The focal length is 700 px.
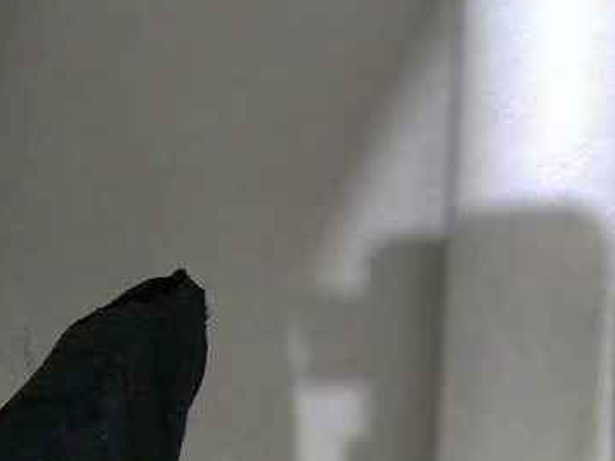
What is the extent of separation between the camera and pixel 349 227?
16.1 cm

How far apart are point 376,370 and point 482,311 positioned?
4.1cm

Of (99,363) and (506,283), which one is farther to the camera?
(506,283)

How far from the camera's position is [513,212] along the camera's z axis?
0.128 m

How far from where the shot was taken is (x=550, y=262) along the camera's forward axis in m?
0.127

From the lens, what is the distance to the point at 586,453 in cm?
13.3

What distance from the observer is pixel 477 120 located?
138 mm

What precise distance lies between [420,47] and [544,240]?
52mm

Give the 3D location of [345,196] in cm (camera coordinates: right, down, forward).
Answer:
(0.9, -0.7, 16.0)

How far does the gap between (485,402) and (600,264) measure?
0.035m

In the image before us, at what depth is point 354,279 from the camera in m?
0.163

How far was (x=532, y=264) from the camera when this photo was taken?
12.8cm

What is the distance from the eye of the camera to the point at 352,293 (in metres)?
0.163

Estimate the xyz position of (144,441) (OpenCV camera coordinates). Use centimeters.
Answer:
(-1.8, 2.3, 7.9)

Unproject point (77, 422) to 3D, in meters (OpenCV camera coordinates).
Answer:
(-0.022, 0.018, 0.070)

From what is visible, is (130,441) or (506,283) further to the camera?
(506,283)

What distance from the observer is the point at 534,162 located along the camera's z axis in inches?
5.18

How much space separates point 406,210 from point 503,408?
4.9 cm

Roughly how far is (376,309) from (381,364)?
0.53 inches
